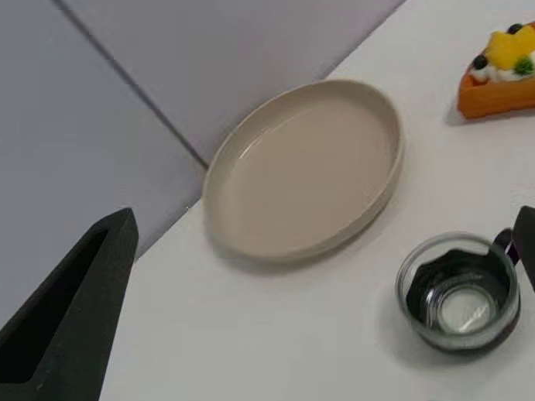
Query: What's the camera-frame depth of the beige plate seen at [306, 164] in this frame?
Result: 0.510 metres
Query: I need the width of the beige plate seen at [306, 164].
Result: 0.208 metres
